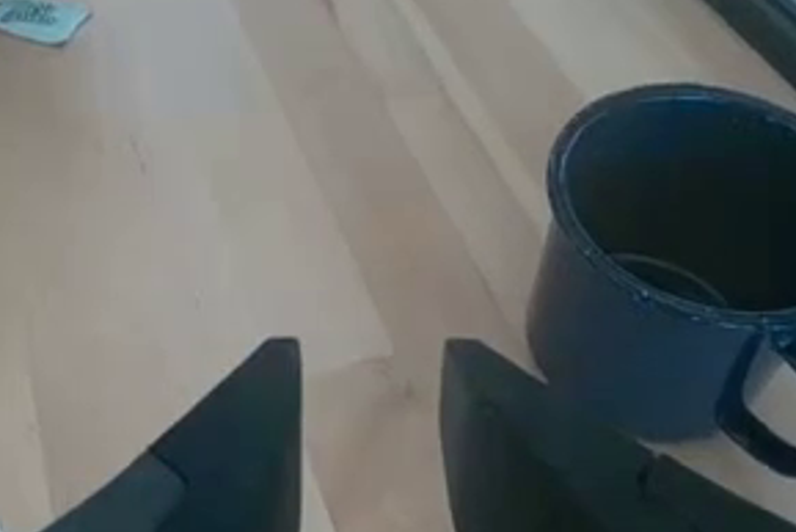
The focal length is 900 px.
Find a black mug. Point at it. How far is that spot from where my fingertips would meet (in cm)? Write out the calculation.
Where the fingertips would meet: pixel (374, 409), depth ≈ 10.9 cm
Black mug: pixel (714, 246), depth ≈ 34.4 cm
Forward = object depth − fingertip depth = 34.4 − 10.9 = 23.5 cm
Right of the fingertips ≈ 15.5 cm
Down from the fingertips ≈ -2.3 cm
Straight-line distance = √(forward² + right² + down²) = √(23.5² + 15.5² + (-2.3)²) = 28.2 cm
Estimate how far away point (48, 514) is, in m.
0.318
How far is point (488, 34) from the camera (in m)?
0.474
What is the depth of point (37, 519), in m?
0.316
